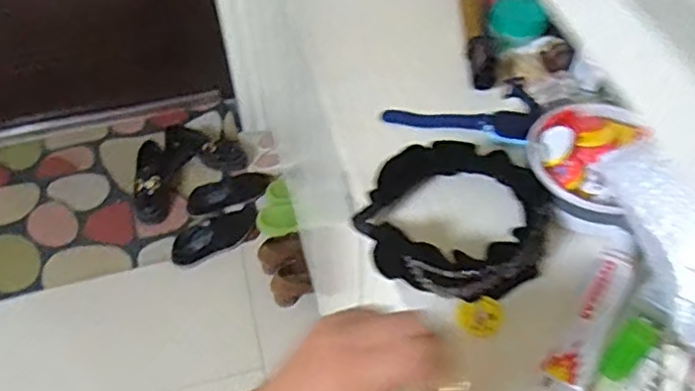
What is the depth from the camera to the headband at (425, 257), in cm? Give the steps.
Edges: (352, 221), (549, 221)
Physical size parallel to the image plane ≈ 16.7 cm
Size in pixels = 549 − 352 = 197 px
Focal length ≈ 640 px
Depth = focal length × physical size / size in pixels = 640 × 16.7 / 197 = 54.3 cm
